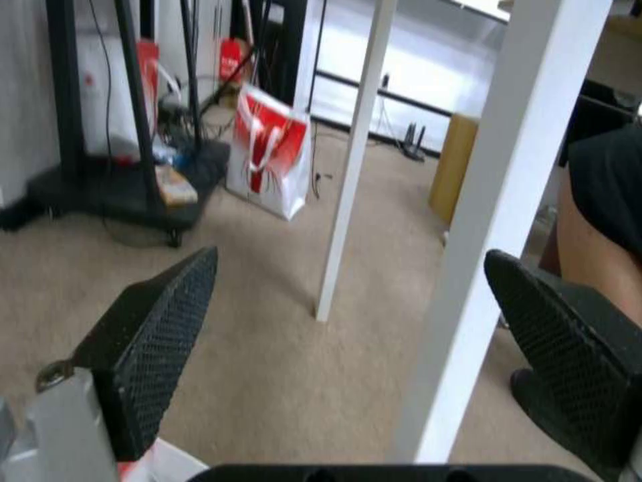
Point x=71, y=114 is how far from the camera (millimeters)?
around 857 millimeters
Which lies at a shorter distance from the camera: point x=300, y=84 or point x=146, y=126?
point x=146, y=126
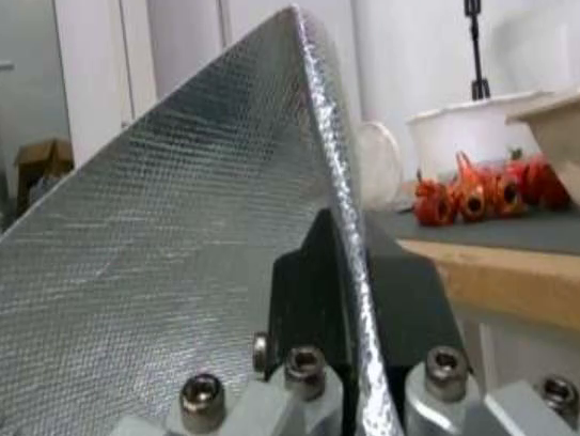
Point x=262, y=40 is how far from the camera (millimeters)?
around 161 millimeters
Which lies at a shorter distance from the camera: point x=48, y=355 or point x=142, y=56?
point x=48, y=355
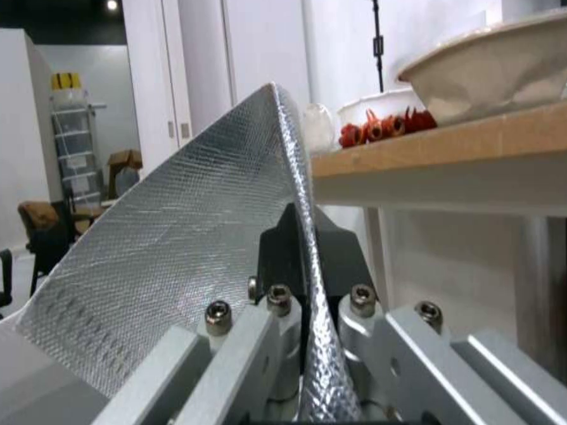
Point x=554, y=192 is how far from the camera (millimeters)?
around 260 millimeters
Which lies at a shorter distance from the camera: point x=105, y=77 or point x=4, y=170?
point x=4, y=170
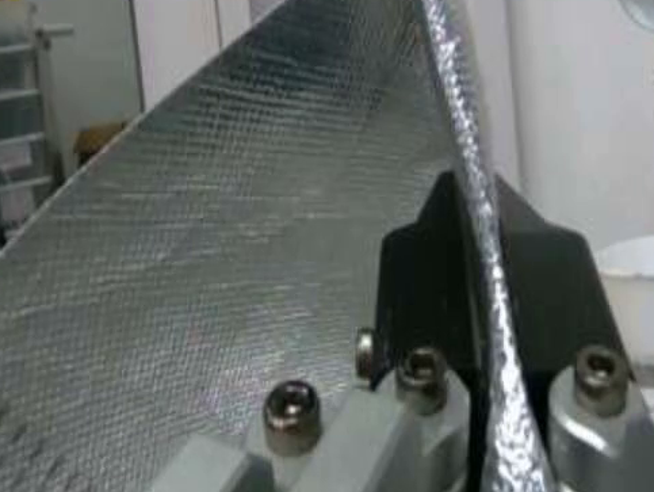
Point x=109, y=46 is how far from the camera (millimeters)?
around 5087 millimeters
Which lies at a shorter distance from the camera: point x=146, y=240 or point x=117, y=56?
point x=146, y=240
